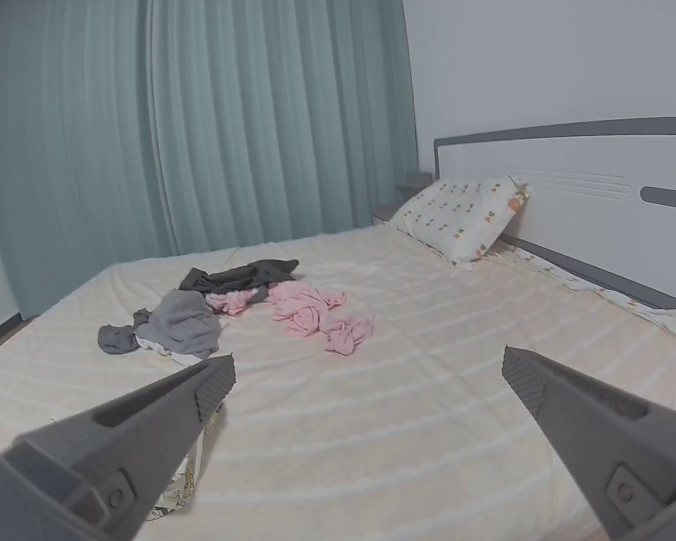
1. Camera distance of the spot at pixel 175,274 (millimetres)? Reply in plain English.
The range from the camera to the spot at pixel 175,274 is 1194 mm.
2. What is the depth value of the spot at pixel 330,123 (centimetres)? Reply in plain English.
The spot at pixel 330,123 lies at roughly 162.1 cm from the camera.
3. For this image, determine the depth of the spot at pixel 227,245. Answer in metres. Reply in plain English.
The distance between the lens and the spot at pixel 227,245 is 1.774 m.
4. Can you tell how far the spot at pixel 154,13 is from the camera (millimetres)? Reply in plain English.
Along the camera's viewing axis, the spot at pixel 154,13 is 1120 mm out.
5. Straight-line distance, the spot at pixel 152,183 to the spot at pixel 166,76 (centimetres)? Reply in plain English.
The estimated distance from the spot at pixel 166,76 to the spot at pixel 152,183 is 67.2 cm.
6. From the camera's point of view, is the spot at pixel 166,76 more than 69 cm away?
yep
